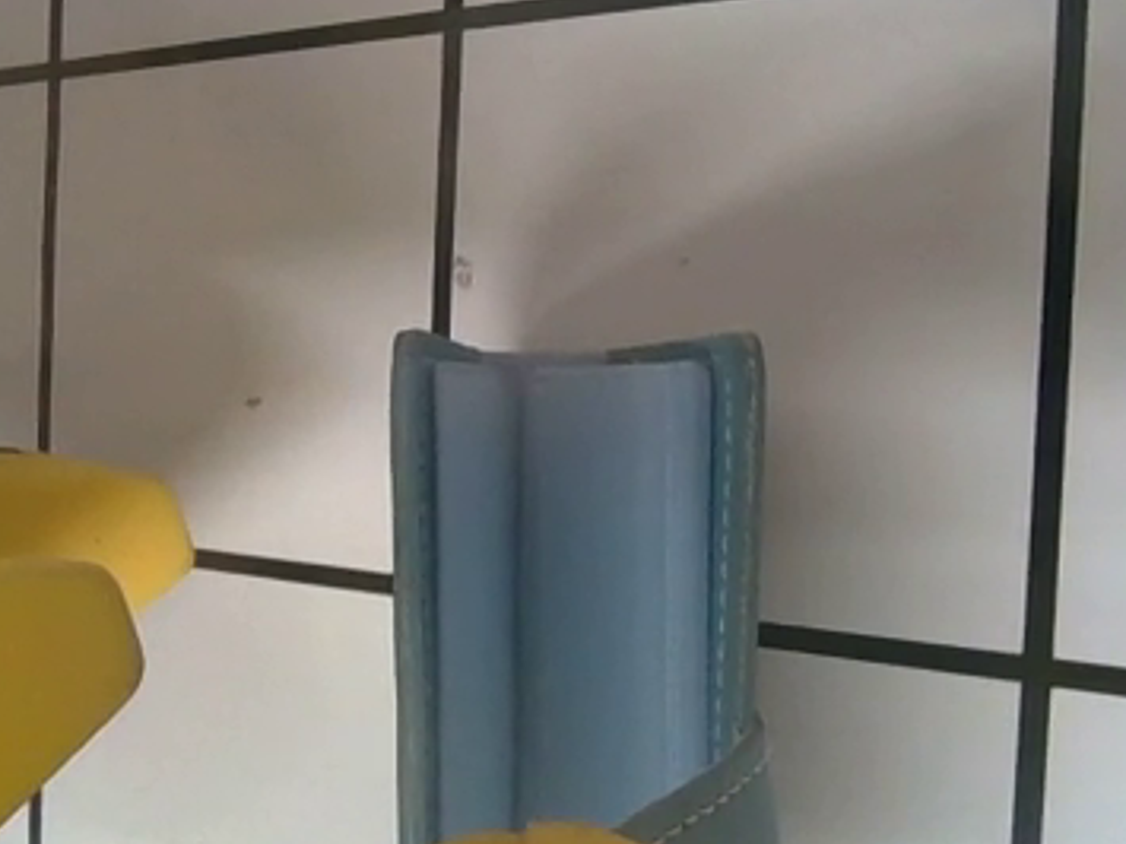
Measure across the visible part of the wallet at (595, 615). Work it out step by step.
Real size ~ 5.4 cm
Endpoints: (398, 620), (757, 611)
Size in the image = sqrt((757 - 398)**2 + (620 - 611)**2) = 359 px
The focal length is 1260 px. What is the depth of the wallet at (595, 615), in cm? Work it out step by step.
Depth = focal length * real size / size in the image = 1260 * 5.4 / 359 = 19.0 cm
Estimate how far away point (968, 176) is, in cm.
17.8
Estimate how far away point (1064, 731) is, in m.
0.173
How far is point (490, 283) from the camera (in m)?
0.216
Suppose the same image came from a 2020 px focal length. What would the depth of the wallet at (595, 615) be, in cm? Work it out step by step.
Depth = focal length * real size / size in the image = 2020 * 5.4 / 359 = 30.4 cm
